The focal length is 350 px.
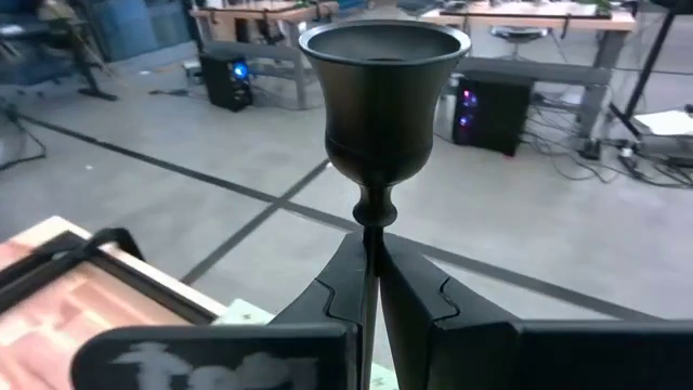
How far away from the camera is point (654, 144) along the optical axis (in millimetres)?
2176

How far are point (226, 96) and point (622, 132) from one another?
3.221 meters

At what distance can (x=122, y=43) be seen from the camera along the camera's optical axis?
4675 mm

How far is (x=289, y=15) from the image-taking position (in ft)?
9.256

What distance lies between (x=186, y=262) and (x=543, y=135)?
244.7 centimetres

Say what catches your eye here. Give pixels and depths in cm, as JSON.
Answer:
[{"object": "black candlestick", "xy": [378, 98], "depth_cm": 7.6}]

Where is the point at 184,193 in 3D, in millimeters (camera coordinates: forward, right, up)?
(2250, -1025, 4)

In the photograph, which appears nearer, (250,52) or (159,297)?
(159,297)

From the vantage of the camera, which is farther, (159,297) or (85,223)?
(85,223)

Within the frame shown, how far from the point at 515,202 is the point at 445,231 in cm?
49.1

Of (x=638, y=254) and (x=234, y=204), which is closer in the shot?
(x=638, y=254)

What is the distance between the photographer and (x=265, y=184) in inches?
90.04

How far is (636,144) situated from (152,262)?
2903 millimetres

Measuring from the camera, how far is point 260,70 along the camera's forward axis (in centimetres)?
345.1

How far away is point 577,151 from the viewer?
233.9 centimetres

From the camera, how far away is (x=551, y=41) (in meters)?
2.548

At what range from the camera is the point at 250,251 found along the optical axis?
5.819 feet

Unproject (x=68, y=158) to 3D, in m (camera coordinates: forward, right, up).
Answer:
(2.731, -2.160, 0.276)
